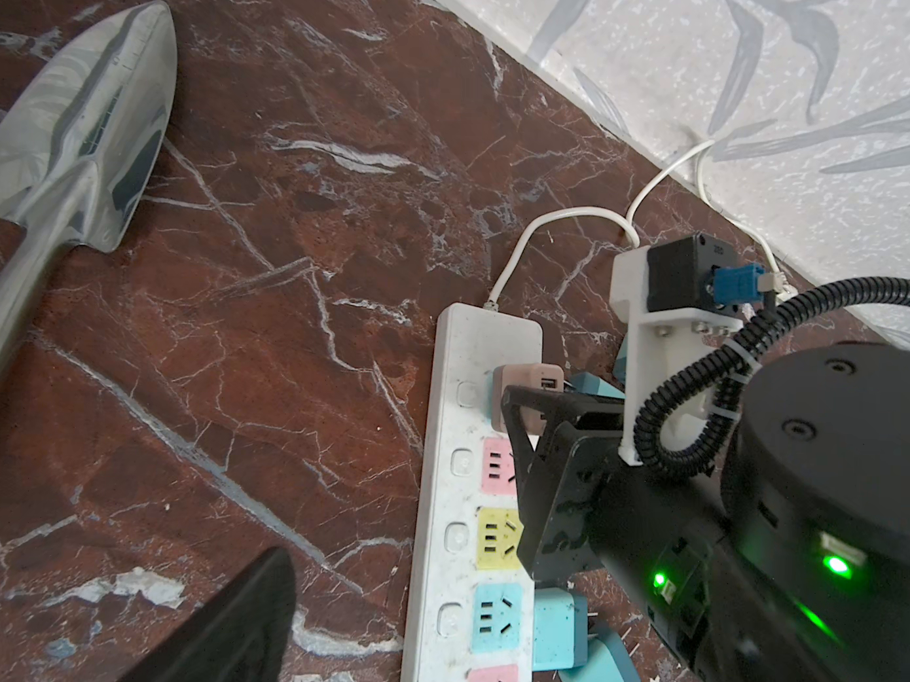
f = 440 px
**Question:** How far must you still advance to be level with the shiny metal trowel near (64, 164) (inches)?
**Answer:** roughly 7.5 in

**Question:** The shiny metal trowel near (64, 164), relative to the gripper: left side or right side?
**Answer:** left

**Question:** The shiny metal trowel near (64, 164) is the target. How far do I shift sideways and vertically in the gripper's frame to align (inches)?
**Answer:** 9.4 in left; 2.0 in up

